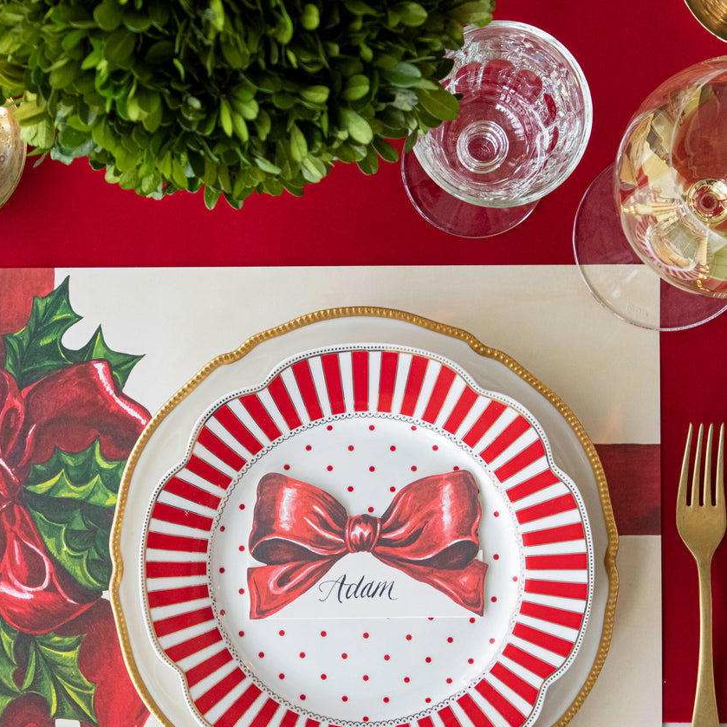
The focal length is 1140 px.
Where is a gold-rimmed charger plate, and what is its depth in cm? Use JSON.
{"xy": [249, 375], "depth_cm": 56.7}
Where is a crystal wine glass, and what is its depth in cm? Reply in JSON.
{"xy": [501, 133], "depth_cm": 57.1}
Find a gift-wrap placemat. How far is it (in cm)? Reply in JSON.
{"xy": [174, 346], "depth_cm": 58.8}
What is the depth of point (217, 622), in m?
0.565
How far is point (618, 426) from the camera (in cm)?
58.5
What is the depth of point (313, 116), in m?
0.431
